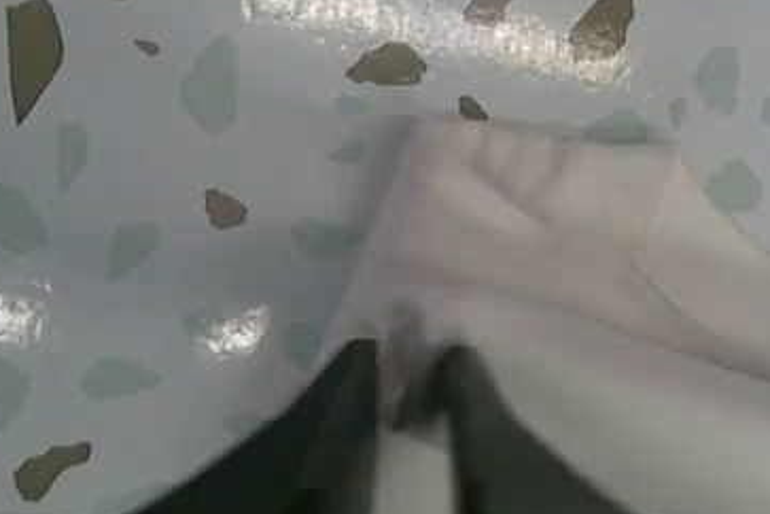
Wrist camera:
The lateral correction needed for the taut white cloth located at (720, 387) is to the right.
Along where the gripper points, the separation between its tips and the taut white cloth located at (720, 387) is 3.5 centimeters.
